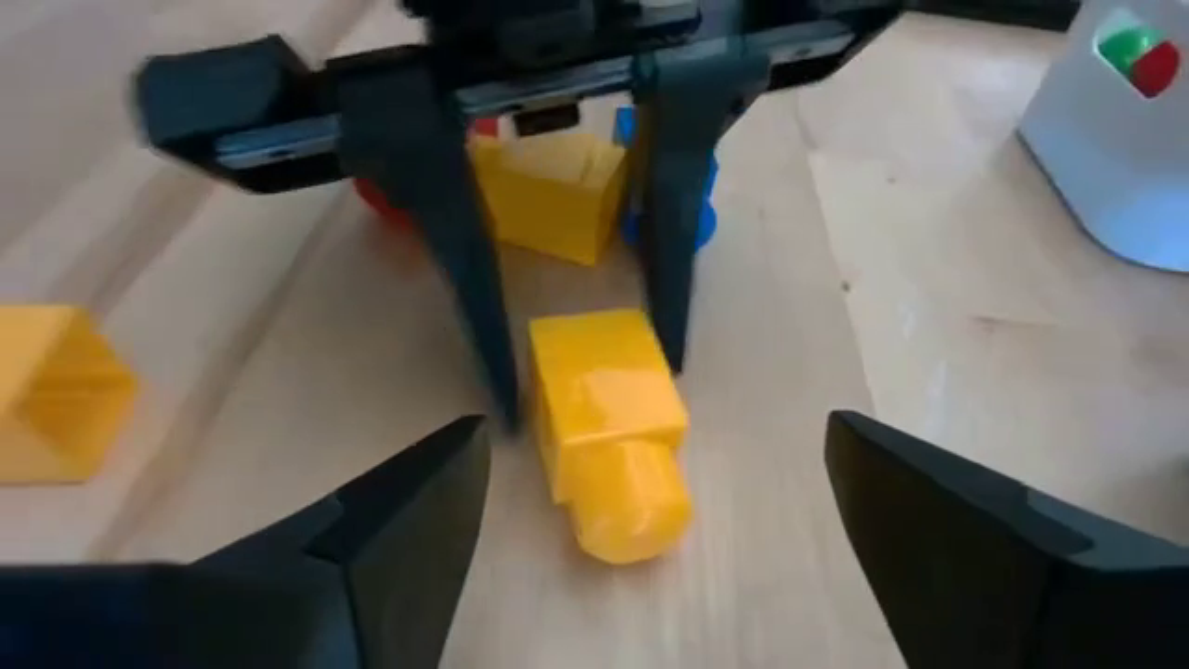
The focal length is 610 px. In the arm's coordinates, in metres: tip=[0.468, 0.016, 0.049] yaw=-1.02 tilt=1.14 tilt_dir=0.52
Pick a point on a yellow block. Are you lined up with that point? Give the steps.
Yellow block: at (67, 383)
Where the gripper would land if lowered vertically: (634, 528)
Gap right in the image ~ -0.137 m
Gap up in the image ~ 0.030 m
Image right, in the arm's axes = (cos(yaw), sin(yaw)) = (cos(-1.02), sin(-1.02)) = (0.523, -0.852)
Image up, in the arm's axes = (-sin(yaw), cos(yaw)) = (0.852, 0.523)
Move = gap right * image right + gap up * image up = -0.137 * (0.523, -0.852) + 0.030 * (0.852, 0.523) = (-0.046, 0.132) m
Target = tip + move = (0.468, 0.016) + (-0.046, 0.132) = (0.422, 0.148) m
Distance to move = sqrt((-0.046)**2 + 0.132**2) = 0.140 m
Lined up (within 0.02 m)? 0.140 >= 0.02, so no
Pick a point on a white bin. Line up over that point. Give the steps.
White bin: at (1104, 136)
Where the gripper would land if lowered vertically: (634, 528)
Gap right in the image ~ 0.204 m
Gap up in the image ~ 0.173 m
Image right, in the arm's axes = (cos(yaw), sin(yaw)) = (cos(-1.02), sin(-1.02)) = (0.523, -0.852)
Image up, in the arm's axes = (-sin(yaw), cos(yaw)) = (0.852, 0.523)
Move = gap right * image right + gap up * image up = 0.204 * (0.523, -0.852) + 0.173 * (0.852, 0.523) = (0.254, -0.083) m
Target = tip + move = (0.468, 0.016) + (0.254, -0.083) = (0.722, -0.067) m
Distance to move = sqrt(0.254**2 + (-0.083)**2) = 0.267 m
Lined up before moving (within 0.02 m)? 0.267 >= 0.02, so no
